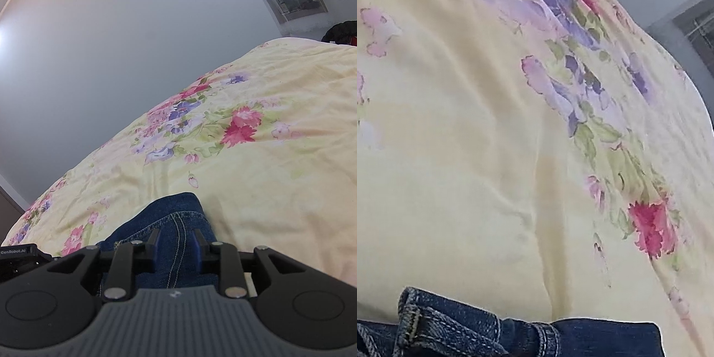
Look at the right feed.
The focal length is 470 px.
Question: how far away is the floral bedspread located at (436, 118) from the camera in this shot
Answer: 25.8 cm

Question: The point at (617, 212): how much farther than the point at (551, 264)?
Answer: 11.3 cm

Question: What's the depth to the point at (710, 347)?
Answer: 46.2 cm

Question: the depth at the point at (654, 306)?
Answer: 38.2 cm

Question: What depth would a depth sensor at the camera report for the point at (493, 30)?
Answer: 35.2 cm

Question: The point at (695, 124) closer than 200 cm to the lens?
Answer: yes

Question: Roughly how far is the point at (551, 264) from the floral bedspread located at (436, 118) in the actual scene?
Answer: 11.0 cm

